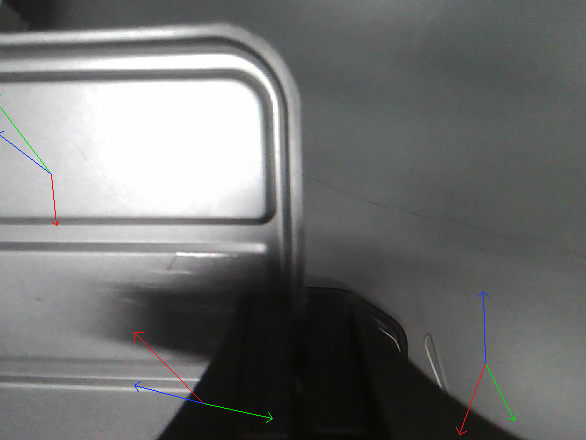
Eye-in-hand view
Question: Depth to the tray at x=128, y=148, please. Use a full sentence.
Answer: The depth at the tray at x=128, y=148 is 4.3 inches.

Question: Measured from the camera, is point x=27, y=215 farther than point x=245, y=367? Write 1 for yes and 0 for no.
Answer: 1

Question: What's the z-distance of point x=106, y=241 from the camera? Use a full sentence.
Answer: From where the picture was taken, point x=106, y=241 is about 4.6 inches away.

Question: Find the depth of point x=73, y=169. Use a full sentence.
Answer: The camera sees point x=73, y=169 at a depth of 4.4 inches.

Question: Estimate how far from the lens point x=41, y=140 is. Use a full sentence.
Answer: From the lens, point x=41, y=140 is about 4.3 inches away.

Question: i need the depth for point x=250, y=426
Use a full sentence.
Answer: The estimated depth of point x=250, y=426 from the camera is 2.7 inches.

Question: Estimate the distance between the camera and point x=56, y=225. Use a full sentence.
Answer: The camera sees point x=56, y=225 at a depth of 4.6 inches.

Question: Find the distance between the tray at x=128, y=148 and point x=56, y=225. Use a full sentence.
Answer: As the crow flies, the tray at x=128, y=148 to point x=56, y=225 is 1.2 inches.

